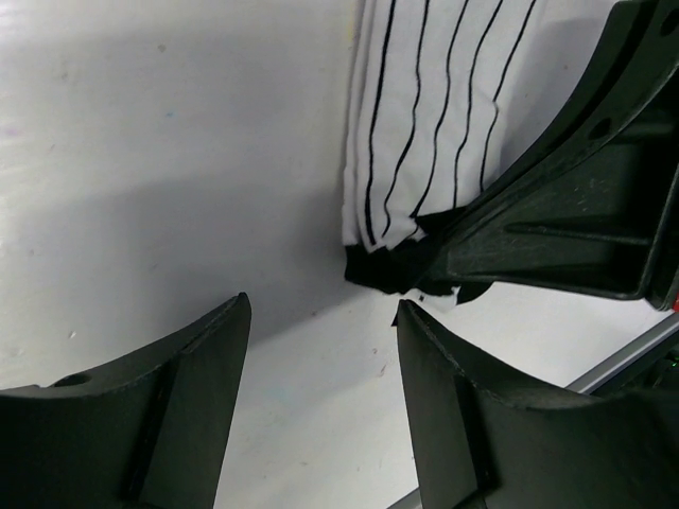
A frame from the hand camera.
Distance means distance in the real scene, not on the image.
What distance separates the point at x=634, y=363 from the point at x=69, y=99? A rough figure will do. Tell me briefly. Around 44 cm, point to point.
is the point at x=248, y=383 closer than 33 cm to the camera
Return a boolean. True
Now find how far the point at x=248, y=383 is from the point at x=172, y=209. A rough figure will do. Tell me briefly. I'd say 8 cm.
